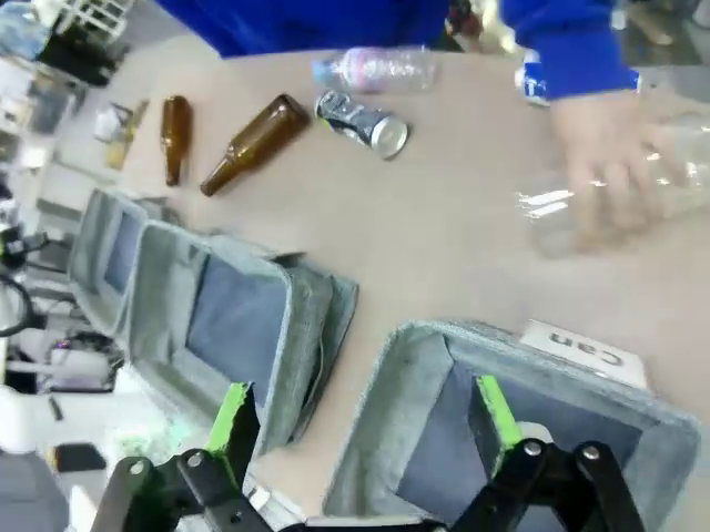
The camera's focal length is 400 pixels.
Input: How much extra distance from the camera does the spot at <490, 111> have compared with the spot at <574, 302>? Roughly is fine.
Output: 70 millimetres.
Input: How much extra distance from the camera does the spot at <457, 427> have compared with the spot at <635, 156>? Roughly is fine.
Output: 119 millimetres.
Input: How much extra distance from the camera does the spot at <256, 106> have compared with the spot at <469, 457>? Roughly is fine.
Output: 244 millimetres.
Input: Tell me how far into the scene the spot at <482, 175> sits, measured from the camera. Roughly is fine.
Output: 395 millimetres.
